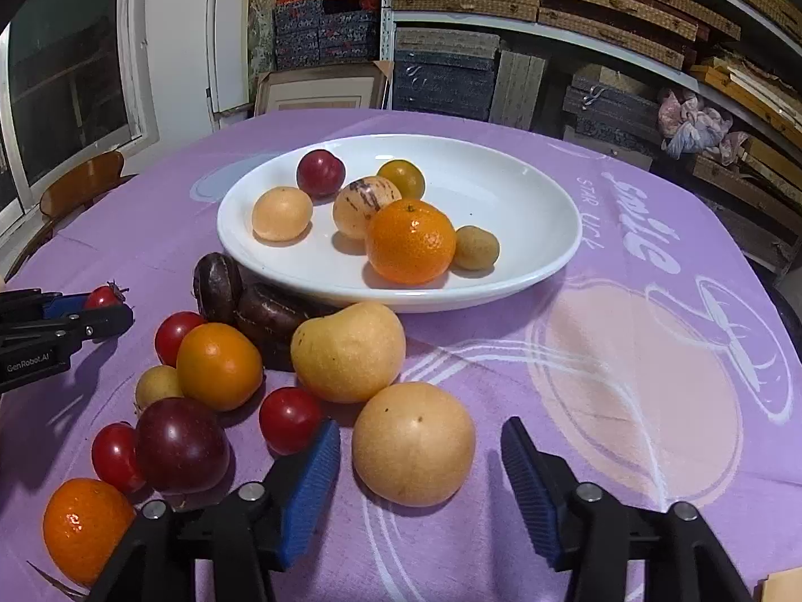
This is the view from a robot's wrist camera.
* **grip width for the tan round fruit @ (413, 434):** 4 centimeters
* **measured depth of the white oval plate @ (482, 187):** 29 centimeters
* **depth reading for the tan round fruit @ (413, 434):** 11 centimeters
* **straight-line distance the large pale yellow fruit @ (347, 355) to the white oval plate @ (482, 187):** 23 centimeters
